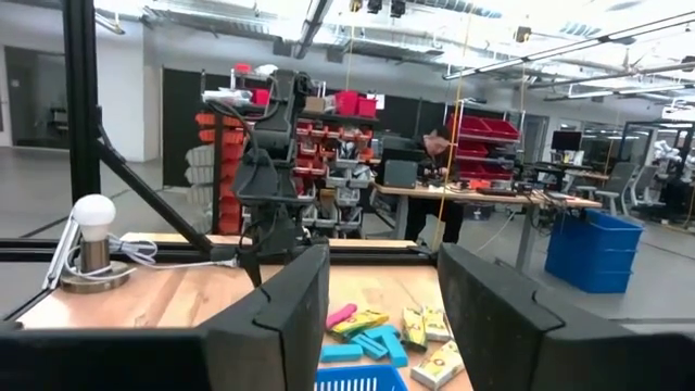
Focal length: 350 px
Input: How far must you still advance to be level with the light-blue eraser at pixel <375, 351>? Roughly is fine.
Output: 28 centimeters
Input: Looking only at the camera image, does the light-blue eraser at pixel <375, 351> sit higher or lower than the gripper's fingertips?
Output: lower
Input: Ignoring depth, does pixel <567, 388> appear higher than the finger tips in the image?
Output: no
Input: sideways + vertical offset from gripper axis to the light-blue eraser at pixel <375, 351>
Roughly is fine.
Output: right: 3 centimeters and down: 31 centimeters
